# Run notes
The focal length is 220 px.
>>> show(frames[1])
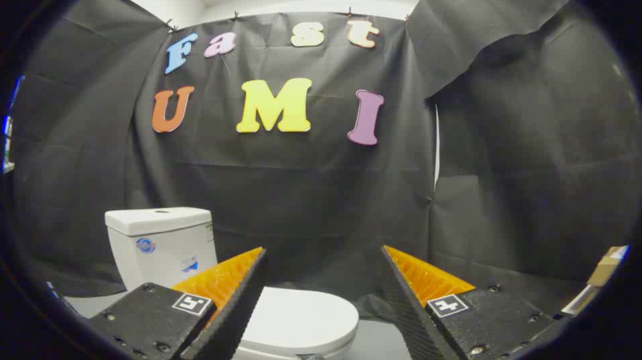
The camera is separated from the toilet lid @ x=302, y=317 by 48.7 centimetres.
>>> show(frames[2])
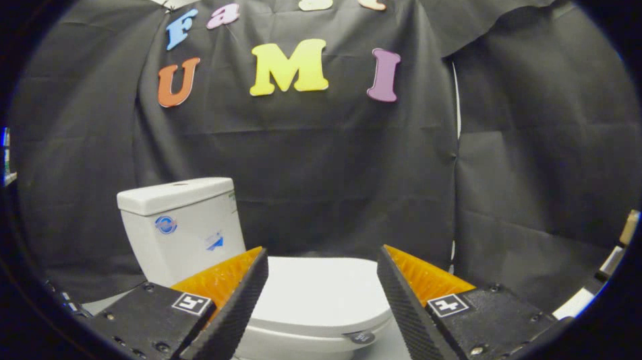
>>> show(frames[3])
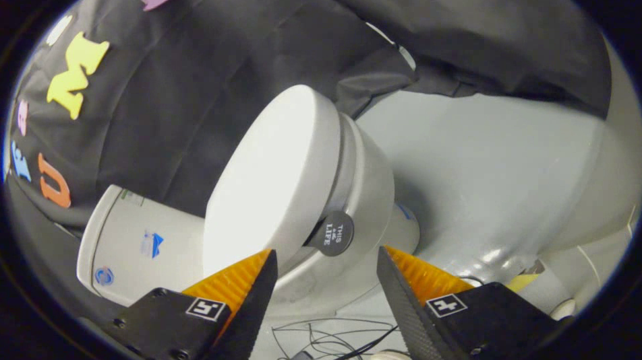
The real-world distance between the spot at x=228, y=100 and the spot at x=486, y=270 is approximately 105.8 centimetres.
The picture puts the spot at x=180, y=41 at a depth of 52.0 centimetres.
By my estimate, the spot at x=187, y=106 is 72.2 centimetres from the camera.
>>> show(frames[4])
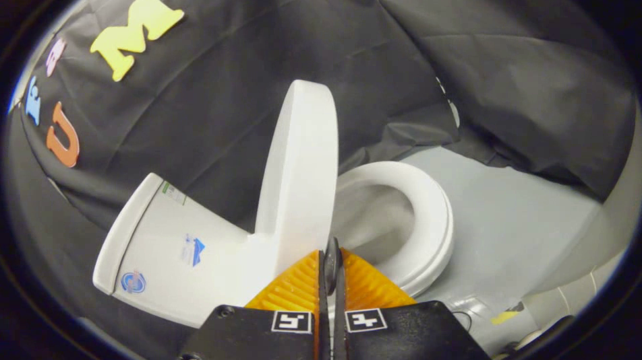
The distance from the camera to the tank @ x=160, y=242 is 32.2 centimetres.
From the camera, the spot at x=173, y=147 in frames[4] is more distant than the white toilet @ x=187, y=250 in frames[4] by 37.9 centimetres.
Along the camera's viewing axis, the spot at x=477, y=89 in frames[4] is 50.8 centimetres out.
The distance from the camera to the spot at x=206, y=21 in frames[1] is 96.0 centimetres.
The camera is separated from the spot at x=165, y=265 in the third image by 36.2 centimetres.
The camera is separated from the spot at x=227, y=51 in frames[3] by 64.9 centimetres.
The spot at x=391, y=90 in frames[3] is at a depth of 83.5 centimetres.
